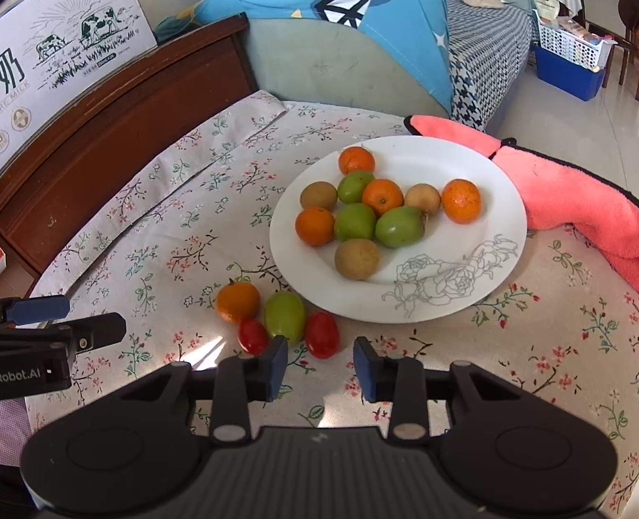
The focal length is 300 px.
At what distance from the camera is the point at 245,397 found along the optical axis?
6.9cm

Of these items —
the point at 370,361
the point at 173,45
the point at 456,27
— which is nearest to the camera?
the point at 370,361

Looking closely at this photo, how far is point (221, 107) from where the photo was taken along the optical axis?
426 millimetres

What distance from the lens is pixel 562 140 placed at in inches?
30.86

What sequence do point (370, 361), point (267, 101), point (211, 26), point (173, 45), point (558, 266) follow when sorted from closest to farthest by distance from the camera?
point (370, 361)
point (558, 266)
point (173, 45)
point (211, 26)
point (267, 101)

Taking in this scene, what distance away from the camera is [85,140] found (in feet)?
0.896

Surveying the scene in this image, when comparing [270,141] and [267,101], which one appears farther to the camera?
[267,101]

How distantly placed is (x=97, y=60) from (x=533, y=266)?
1.796 feet

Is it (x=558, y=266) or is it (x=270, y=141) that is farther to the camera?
(x=270, y=141)

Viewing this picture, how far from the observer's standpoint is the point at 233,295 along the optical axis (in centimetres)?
20.1

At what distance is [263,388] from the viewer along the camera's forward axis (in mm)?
87

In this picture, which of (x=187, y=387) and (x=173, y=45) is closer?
(x=187, y=387)

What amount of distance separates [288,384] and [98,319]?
0.397 feet

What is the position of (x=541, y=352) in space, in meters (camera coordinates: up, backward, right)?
(-0.058, -0.151, 0.143)

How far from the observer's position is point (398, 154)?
0.281m

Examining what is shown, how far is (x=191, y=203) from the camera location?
12.98 inches

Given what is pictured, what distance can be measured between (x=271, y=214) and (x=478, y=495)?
27.1 centimetres

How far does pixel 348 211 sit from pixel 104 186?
32.4 centimetres

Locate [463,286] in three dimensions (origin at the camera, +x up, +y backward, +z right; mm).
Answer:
(-16, -174, 89)

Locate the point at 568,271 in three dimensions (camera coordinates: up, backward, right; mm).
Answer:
(-7, -177, 192)

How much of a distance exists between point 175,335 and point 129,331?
0.194 ft

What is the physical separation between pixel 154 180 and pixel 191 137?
0.080 meters

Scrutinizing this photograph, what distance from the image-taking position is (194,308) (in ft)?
0.759
